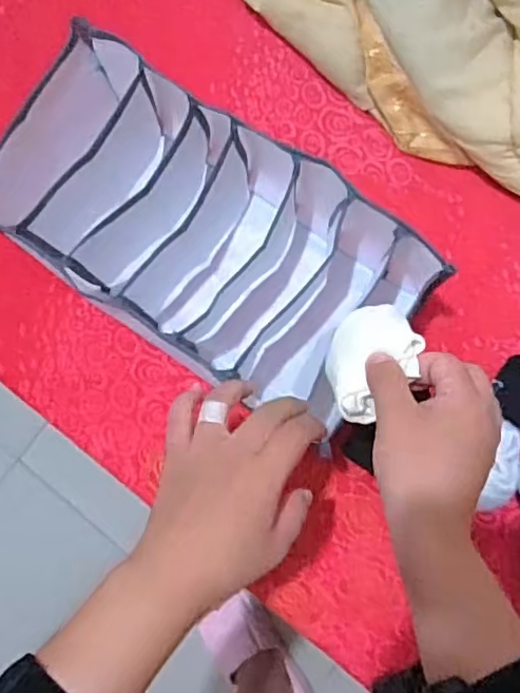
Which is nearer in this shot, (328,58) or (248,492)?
(248,492)

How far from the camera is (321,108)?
1.951 ft

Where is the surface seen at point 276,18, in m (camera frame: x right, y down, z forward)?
(0.016, -0.313, 0.580)

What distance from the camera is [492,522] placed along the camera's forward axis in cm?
55.8

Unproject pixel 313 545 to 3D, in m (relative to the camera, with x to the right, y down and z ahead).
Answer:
(0.047, 0.171, 0.565)

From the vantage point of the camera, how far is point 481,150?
544 millimetres

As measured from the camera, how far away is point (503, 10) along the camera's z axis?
1.742ft

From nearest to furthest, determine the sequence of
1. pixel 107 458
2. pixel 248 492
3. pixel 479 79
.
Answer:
1. pixel 248 492
2. pixel 479 79
3. pixel 107 458

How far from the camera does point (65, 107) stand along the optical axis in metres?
0.52

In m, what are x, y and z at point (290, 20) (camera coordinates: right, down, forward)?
(0.029, -0.309, 0.576)

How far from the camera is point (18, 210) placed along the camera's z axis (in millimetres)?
510

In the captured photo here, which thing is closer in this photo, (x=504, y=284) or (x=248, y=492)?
(x=248, y=492)

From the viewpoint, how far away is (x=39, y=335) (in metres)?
0.60

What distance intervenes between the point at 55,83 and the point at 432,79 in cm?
31.9

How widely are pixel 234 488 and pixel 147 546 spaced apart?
58mm

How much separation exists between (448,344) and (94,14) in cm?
48.3

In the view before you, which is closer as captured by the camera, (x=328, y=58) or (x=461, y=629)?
(x=461, y=629)

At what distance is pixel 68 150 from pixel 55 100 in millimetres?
42

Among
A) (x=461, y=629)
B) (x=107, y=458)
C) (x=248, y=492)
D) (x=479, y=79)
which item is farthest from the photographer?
(x=107, y=458)

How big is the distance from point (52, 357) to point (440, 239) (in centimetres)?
37.5

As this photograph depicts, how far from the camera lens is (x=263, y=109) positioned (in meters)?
0.60

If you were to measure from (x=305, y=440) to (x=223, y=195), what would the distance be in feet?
0.84

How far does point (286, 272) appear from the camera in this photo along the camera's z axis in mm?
584
